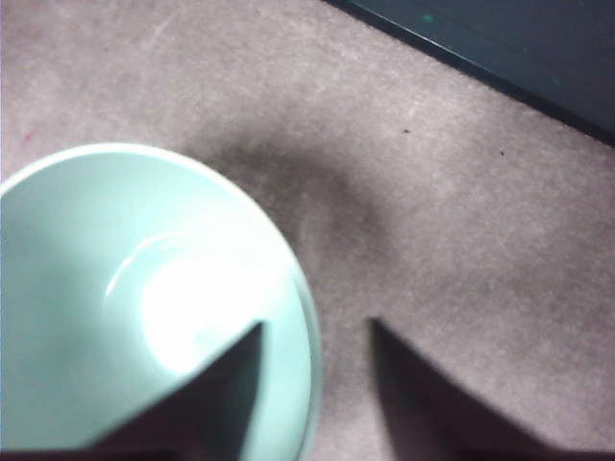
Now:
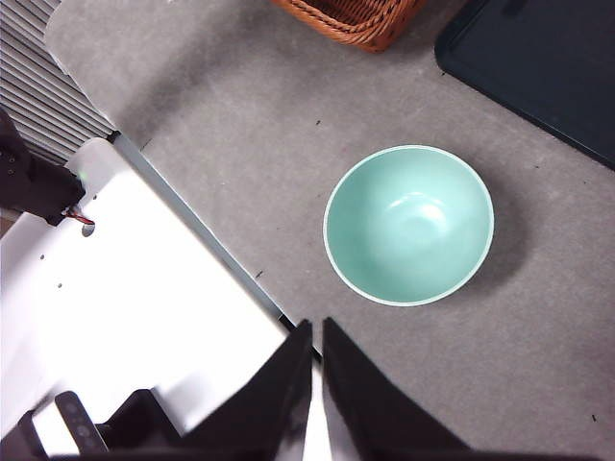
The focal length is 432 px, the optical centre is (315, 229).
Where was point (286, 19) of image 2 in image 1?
out of view
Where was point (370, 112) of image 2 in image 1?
[63, 47]
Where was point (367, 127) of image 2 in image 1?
[64, 80]
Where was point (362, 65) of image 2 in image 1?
out of view
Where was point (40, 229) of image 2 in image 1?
out of view
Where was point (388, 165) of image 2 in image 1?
[78, 188]
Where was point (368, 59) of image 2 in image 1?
out of view
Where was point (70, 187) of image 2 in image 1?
out of view
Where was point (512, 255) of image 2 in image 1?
hidden
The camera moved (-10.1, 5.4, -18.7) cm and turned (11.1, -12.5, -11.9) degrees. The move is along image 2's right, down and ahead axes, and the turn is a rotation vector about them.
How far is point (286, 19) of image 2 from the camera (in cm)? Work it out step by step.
In image 1: out of view, so can't triangulate
Depth by eye ≈ 47.6 cm
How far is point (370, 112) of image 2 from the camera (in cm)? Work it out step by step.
In image 1: (63, 47)
Lens distortion: small
Without the rotation = (63, 47) rotated by (-11.1, 12.5, 11.9) degrees = (215, 118)
Disparity in x = 215 - 370 = -155 px
Pixels from centre = 215 - 315 = -100 px
Depth = (focal length × move right - pixels from centre × move ahead) / disparity = (432 × (-10.1) - (-100) × (-18.7)) / (-155) = (-4363.2 - 1870) / (-155) = -6233.2 / (-155) = 40.2 cm
